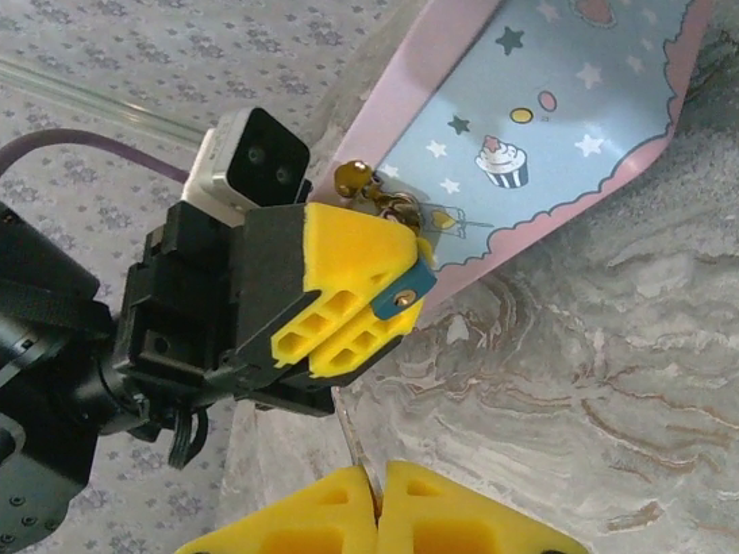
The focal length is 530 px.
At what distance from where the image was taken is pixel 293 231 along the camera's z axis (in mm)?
184

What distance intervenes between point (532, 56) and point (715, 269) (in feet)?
0.36

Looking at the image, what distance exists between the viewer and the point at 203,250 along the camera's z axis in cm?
20.5

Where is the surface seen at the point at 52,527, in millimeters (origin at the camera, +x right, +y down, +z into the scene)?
(-155, 122, 250)

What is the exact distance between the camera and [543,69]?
141 mm

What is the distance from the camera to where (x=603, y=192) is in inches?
6.24

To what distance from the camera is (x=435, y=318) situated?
34.4 centimetres

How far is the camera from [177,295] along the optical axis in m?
0.19

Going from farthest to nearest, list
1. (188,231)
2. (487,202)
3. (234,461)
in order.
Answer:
(234,461)
(188,231)
(487,202)

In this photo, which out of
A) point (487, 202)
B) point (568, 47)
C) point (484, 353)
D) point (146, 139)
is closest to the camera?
point (568, 47)

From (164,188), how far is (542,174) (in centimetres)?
82.5

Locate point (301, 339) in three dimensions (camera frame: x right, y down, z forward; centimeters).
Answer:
(-2.4, 2.3, 19.0)

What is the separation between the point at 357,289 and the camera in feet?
0.58

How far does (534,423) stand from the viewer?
24.5 cm

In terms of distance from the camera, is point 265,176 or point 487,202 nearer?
point 487,202

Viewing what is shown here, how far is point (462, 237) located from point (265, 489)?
45.5cm

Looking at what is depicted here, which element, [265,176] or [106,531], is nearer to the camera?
[265,176]

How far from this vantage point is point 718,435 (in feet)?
0.56

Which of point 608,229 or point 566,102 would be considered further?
point 608,229

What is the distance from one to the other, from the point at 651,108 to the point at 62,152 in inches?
34.87

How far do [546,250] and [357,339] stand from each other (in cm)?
12.2

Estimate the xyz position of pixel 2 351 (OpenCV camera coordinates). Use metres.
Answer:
(-0.154, 0.031, 0.218)

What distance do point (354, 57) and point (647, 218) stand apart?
0.53 meters
